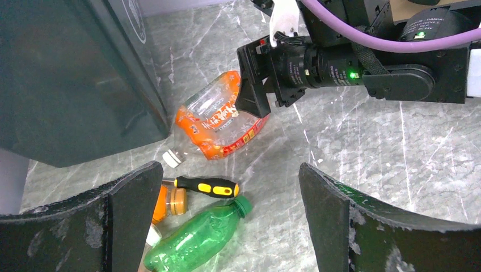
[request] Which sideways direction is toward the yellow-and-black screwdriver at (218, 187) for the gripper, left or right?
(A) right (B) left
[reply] B
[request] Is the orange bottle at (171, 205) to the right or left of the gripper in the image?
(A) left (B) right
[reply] A
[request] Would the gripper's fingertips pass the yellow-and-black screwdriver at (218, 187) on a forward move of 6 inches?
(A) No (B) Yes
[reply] B
